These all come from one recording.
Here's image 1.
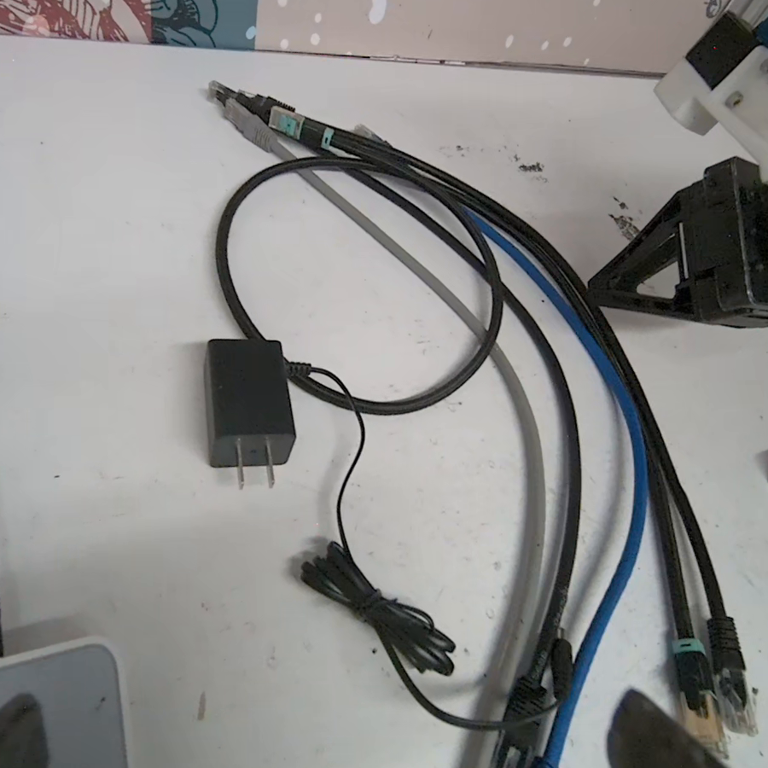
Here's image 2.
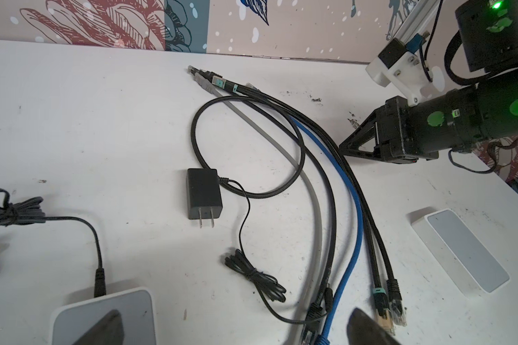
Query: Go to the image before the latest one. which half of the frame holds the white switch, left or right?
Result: left
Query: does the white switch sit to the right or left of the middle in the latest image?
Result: left
